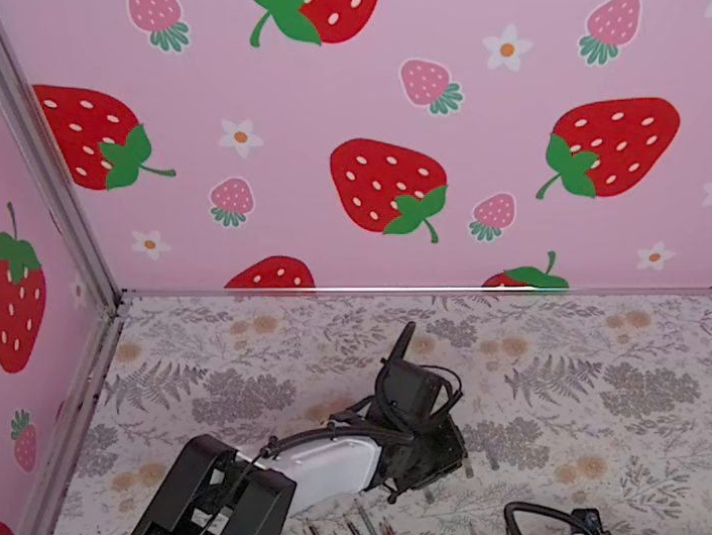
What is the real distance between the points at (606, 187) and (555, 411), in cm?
34.9
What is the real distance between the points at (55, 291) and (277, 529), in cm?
75.4
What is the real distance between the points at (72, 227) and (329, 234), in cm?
39.2
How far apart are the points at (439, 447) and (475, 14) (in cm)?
54.4
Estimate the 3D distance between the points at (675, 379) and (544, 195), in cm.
34.7
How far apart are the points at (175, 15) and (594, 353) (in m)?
0.757
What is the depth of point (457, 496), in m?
1.000
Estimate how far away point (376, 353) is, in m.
1.167
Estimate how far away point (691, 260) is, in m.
1.239
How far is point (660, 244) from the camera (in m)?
1.211
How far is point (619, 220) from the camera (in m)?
1.165
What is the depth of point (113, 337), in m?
1.207
